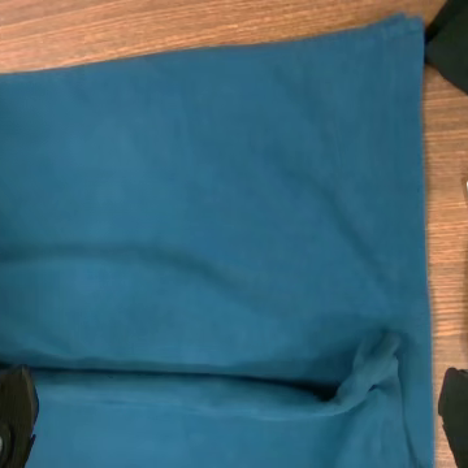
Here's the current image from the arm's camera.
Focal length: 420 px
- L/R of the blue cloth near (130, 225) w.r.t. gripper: Left.
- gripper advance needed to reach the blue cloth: 0.239 m.
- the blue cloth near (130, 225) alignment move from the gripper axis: Left: 0.095 m, then down: 0.064 m.
